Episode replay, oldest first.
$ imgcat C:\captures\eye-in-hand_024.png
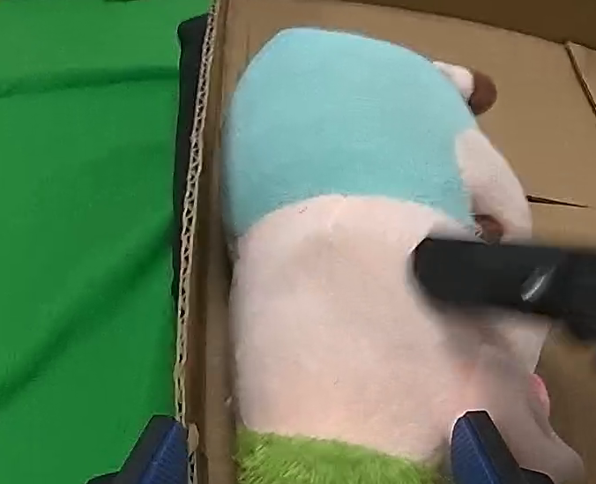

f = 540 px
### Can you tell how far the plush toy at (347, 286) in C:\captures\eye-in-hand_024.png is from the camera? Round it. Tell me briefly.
About 13 centimetres.

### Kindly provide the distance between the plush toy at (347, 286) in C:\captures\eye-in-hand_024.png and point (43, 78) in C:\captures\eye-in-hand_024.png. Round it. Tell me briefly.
Close to 44 centimetres.

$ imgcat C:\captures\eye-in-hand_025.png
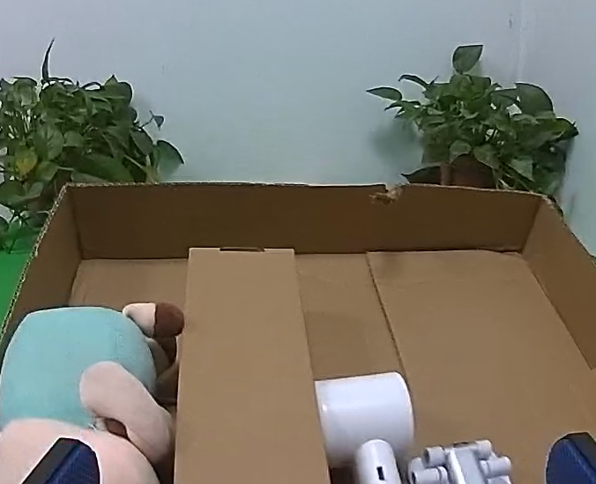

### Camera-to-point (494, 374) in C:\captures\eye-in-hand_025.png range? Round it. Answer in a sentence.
It's 40 centimetres away.

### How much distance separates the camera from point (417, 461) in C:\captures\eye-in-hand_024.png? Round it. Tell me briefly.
Roughly 12 centimetres from the viewpoint.

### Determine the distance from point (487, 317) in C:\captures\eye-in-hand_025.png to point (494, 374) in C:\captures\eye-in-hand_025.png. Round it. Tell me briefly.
Around 7 centimetres, point to point.

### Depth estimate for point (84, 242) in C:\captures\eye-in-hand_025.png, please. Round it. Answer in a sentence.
Point (84, 242) in C:\captures\eye-in-hand_025.png sits about 47 centimetres away.

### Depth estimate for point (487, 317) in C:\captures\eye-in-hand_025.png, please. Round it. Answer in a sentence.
That's 45 centimetres.

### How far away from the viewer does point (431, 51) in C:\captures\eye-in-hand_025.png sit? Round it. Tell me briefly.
Approximately 126 centimetres.

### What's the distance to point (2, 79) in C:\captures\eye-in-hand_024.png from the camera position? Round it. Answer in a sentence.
I'd say 44 centimetres.

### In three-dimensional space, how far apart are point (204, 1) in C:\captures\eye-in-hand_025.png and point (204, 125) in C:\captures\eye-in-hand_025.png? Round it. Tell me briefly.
Around 30 centimetres.

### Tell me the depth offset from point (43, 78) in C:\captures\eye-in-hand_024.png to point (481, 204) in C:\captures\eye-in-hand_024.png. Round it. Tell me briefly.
Close to -30 centimetres.

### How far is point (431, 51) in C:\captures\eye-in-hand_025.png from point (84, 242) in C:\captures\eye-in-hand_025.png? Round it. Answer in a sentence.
It's about 107 centimetres.

